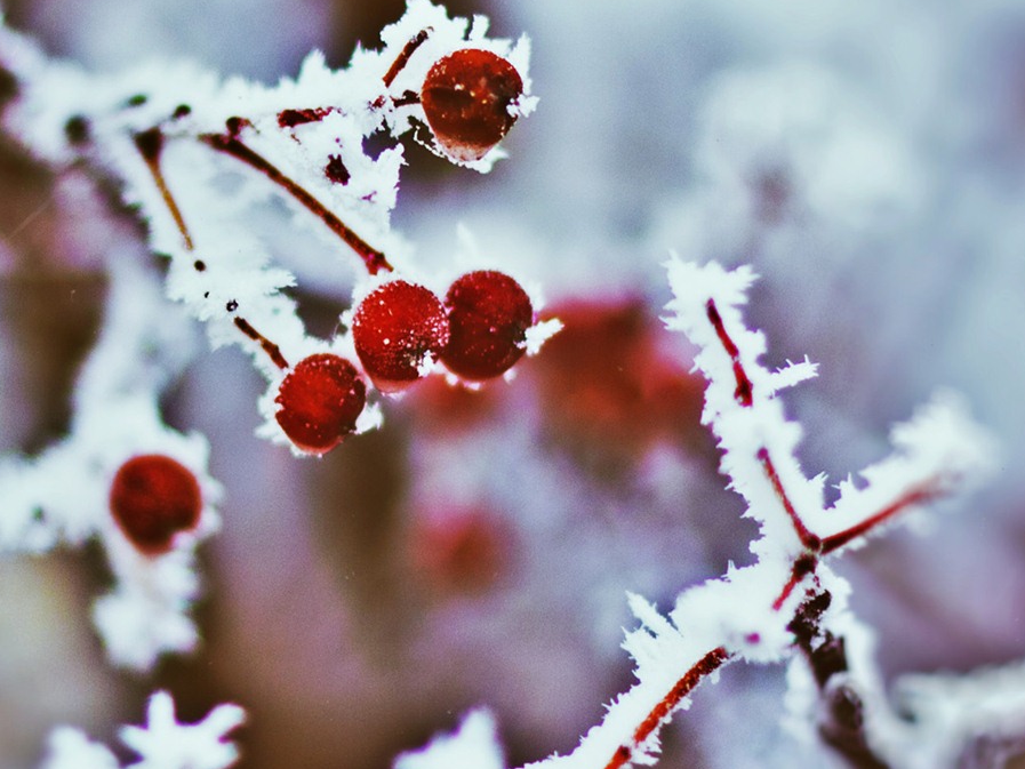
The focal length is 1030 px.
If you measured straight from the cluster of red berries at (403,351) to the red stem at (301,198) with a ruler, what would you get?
~1.6 centimetres
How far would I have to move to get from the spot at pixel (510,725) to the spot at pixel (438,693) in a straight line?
~0.8 centimetres
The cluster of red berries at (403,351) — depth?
~9.1 centimetres
